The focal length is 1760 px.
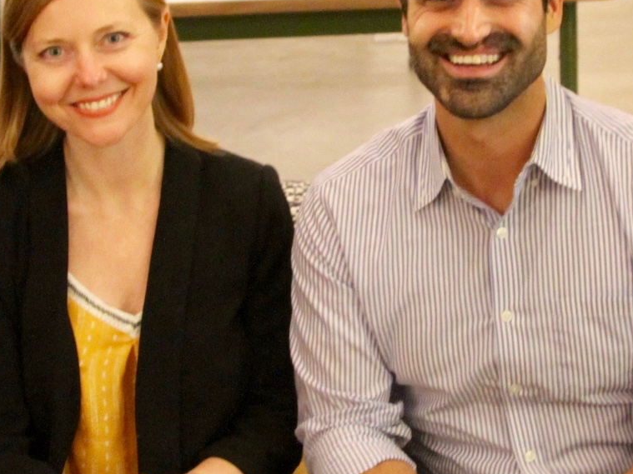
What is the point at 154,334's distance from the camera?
208 cm

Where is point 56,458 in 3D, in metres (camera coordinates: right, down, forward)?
(-0.31, 0.27, 2.12)

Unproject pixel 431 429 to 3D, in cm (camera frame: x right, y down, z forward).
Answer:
(14, 23, 212)

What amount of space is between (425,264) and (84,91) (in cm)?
44

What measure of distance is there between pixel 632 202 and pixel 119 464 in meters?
0.70

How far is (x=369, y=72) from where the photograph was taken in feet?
21.1

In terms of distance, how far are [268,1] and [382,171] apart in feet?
5.07

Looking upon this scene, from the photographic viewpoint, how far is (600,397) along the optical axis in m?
2.06

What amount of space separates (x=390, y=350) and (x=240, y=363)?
19 cm

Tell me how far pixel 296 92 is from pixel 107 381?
4092mm

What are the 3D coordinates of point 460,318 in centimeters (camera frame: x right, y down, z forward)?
(17, 10, 206)

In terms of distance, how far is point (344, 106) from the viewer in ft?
19.4

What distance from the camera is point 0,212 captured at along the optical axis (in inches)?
83.0

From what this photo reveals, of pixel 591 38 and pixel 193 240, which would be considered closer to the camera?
pixel 193 240

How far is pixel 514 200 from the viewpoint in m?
2.05

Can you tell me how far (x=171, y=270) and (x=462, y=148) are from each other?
372 mm

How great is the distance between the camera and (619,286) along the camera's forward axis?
6.64 feet

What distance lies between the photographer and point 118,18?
2.07 metres

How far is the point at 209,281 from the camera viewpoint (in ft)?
6.93
